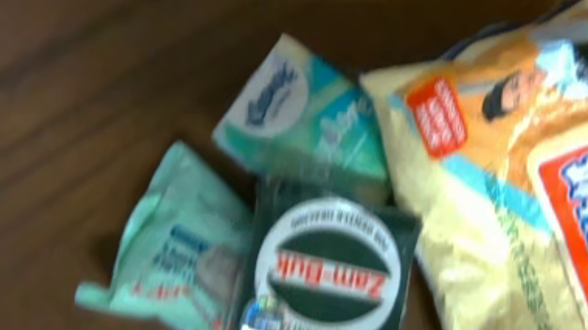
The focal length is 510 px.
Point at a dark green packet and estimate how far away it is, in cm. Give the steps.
Location: (325, 279)
Edges: (247, 259), (407, 291)
Size in the image = sqrt((407 - 247)^2 + (291 - 259)^2) = 163 px
Physical size ≈ 6.2 cm
Depth = focal length * physical size / size in the image = 510 * 6.2 / 163 = 19.4 cm
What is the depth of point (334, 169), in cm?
20.3
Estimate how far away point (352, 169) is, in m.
0.204
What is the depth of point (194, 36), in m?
0.232
